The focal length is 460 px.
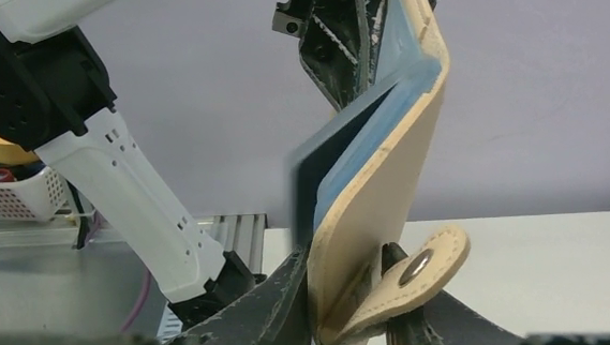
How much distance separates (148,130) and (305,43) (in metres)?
0.584

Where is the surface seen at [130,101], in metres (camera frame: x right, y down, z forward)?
(-0.263, -0.107, 0.742)

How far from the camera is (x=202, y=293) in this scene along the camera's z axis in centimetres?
47.0

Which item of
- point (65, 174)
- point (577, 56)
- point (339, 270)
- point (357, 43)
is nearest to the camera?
point (339, 270)

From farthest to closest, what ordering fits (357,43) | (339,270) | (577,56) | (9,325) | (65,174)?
(577,56), (9,325), (65,174), (357,43), (339,270)

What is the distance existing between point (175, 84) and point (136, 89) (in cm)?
5.9

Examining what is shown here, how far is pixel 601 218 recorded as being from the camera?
79.8 centimetres

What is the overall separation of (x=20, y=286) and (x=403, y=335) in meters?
0.765

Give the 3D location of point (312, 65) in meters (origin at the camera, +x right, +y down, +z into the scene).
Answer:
(0.004, -0.053, 0.234)

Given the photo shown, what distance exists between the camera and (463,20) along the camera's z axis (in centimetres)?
67.8

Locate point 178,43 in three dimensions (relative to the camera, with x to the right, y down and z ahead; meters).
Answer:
(-0.178, -0.184, 0.695)

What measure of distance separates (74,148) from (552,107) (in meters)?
0.702

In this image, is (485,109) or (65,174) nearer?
(65,174)

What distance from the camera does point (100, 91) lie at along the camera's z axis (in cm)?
42.9

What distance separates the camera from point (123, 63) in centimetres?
71.2

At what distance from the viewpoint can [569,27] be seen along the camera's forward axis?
679 mm

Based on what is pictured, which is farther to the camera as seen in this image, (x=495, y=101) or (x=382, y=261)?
(x=495, y=101)

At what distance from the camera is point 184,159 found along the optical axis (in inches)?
31.23

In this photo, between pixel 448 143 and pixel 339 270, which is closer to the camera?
pixel 339 270

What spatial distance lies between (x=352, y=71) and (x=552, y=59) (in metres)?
0.624

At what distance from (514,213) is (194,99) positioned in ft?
2.014

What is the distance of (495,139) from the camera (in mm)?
776

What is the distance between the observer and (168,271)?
466mm
